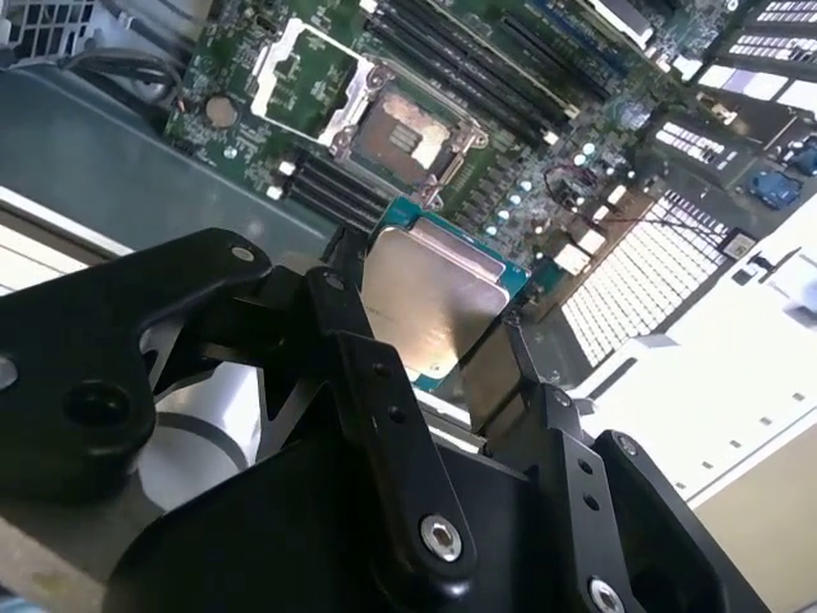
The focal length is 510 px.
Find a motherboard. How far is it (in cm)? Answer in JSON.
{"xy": [501, 114], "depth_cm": 34.5}
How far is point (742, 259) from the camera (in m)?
0.24
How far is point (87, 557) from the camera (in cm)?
5.4
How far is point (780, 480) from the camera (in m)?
1.91
